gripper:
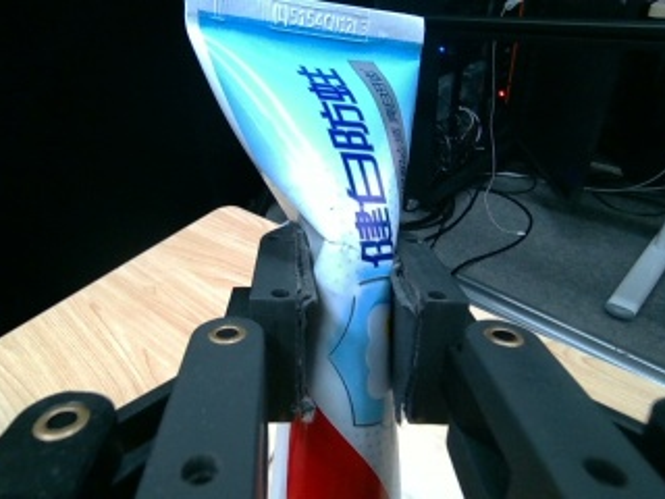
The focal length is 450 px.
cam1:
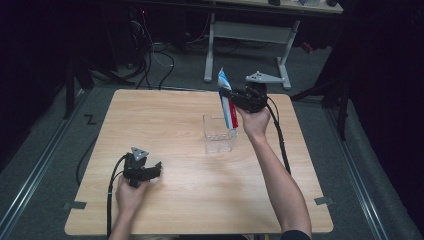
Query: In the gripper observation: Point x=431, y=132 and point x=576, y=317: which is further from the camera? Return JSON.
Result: {"value": "point x=431, y=132"}
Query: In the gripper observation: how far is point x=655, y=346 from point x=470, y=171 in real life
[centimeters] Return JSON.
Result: {"value_cm": 84}
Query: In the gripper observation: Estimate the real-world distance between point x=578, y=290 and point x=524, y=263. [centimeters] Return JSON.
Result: {"value_cm": 17}
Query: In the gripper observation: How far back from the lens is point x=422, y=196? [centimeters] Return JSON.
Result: {"value_cm": 167}
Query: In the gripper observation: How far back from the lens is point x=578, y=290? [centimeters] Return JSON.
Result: {"value_cm": 134}
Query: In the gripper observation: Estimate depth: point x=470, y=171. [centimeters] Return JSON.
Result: {"value_cm": 175}
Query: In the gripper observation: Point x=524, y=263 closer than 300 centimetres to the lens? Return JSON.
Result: {"value": true}
